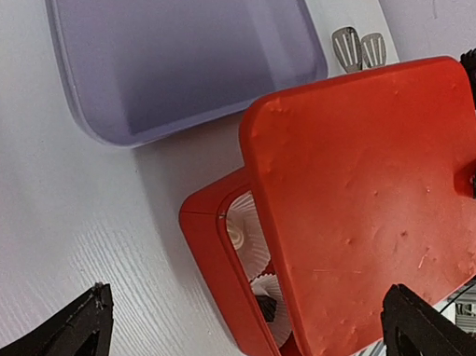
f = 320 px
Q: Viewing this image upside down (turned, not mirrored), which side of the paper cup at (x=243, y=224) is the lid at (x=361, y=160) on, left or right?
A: left
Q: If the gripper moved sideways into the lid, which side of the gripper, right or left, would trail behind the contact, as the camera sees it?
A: left
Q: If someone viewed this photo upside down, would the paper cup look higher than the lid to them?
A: yes
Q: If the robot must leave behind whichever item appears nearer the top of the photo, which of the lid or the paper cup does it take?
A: the paper cup
